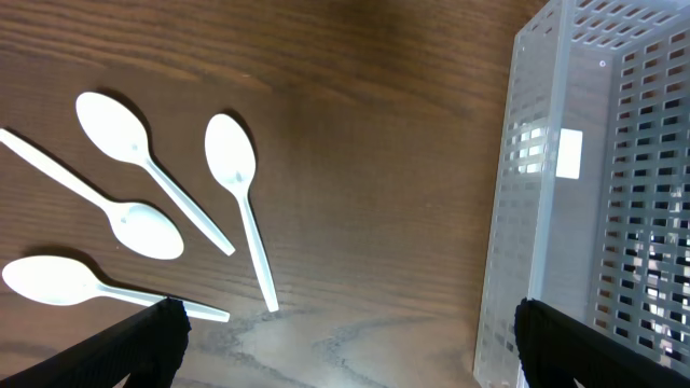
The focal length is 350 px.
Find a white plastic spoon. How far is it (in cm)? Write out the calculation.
Position in the image: (113, 128)
Endpoints: (80, 95), (233, 248)
Apparent size = sqrt((233 - 80)^2 + (248 - 95)^2) = 216 px
True size ≈ 17.2 cm
Distance from the camera = focal length * true size / apparent size = 350 * 17.2 / 216 = 27.9 cm
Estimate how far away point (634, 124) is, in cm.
30.7
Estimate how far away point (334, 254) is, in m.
0.303
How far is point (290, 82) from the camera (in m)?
0.301
